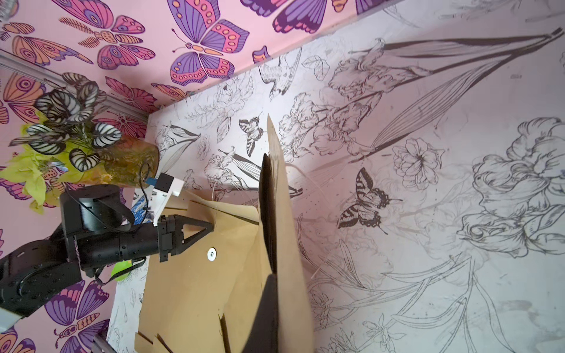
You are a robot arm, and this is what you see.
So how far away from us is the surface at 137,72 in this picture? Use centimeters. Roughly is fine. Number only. 57
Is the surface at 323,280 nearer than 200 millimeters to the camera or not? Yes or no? no
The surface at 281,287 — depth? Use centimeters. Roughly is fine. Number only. 8
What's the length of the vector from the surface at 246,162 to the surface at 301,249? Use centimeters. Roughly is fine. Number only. 20
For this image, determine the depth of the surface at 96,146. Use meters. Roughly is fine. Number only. 0.46
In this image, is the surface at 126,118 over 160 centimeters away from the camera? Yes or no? no
